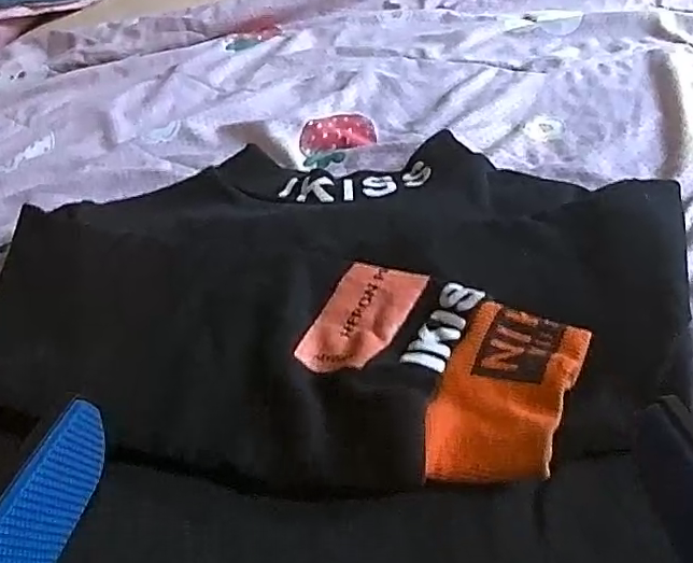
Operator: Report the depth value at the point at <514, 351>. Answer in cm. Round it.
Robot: 27 cm
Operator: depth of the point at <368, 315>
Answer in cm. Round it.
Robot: 31 cm
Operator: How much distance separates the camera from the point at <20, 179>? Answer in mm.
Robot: 499 mm
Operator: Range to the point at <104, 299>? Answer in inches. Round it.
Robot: 13 in
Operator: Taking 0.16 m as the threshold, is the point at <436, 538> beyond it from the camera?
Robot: yep
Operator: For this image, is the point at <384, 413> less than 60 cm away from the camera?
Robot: yep
